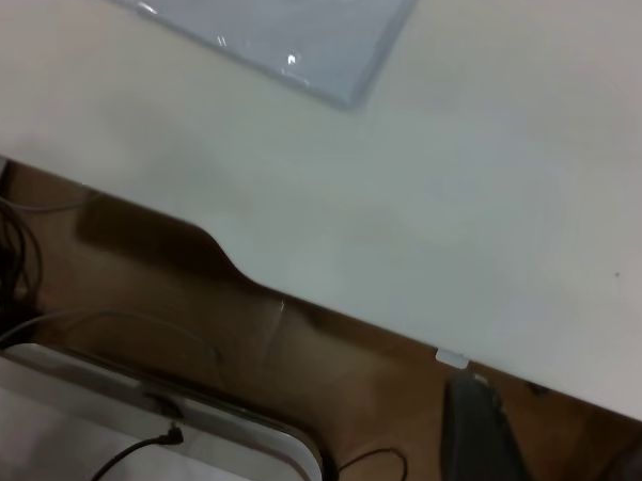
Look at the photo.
From the camera, how far is the point at column 192, row 195, in mm? Answer: 474
i need the depth for the point at column 566, row 12
I need it in mm. Answer: 476
Report the depth value at the point at column 604, row 123. I need it in mm. Answer: 465
Please identify which of the point at column 47, row 422 and the point at column 64, row 113 is nearest the camera. Answer: point at column 64, row 113
